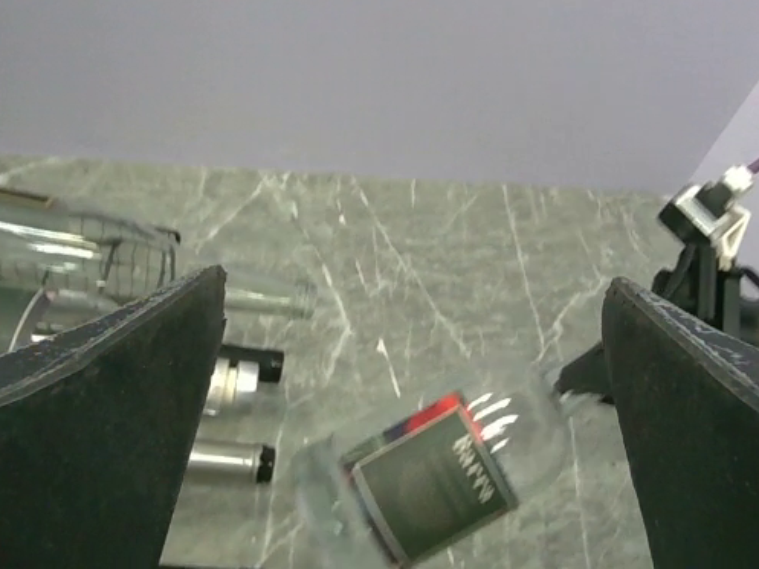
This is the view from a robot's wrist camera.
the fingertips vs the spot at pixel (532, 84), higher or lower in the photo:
lower
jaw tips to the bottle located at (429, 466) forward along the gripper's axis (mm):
38
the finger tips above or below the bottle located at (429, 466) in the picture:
above
